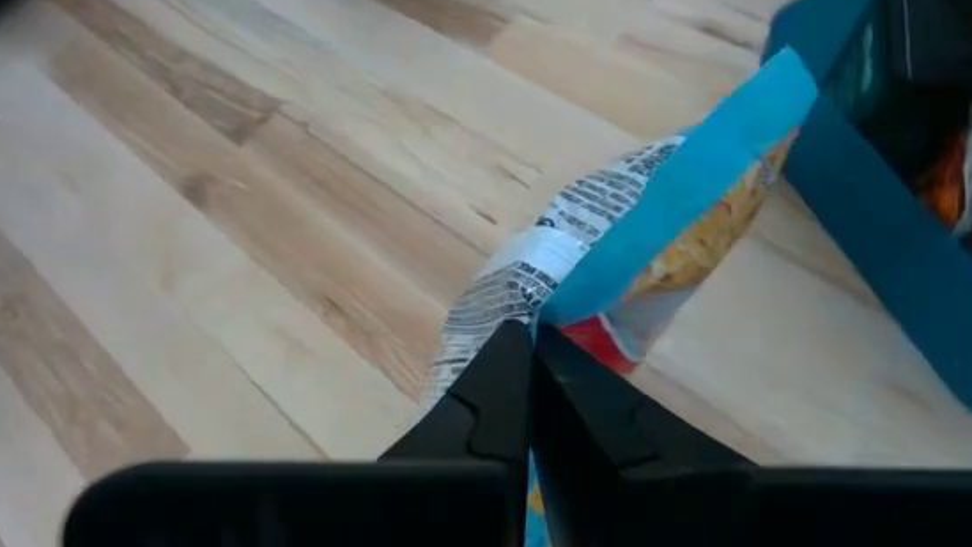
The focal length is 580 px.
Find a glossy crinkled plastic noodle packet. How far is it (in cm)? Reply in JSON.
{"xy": [601, 271], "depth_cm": 10.1}
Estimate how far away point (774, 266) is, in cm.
26.5
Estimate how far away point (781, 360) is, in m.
0.249
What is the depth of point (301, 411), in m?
0.279
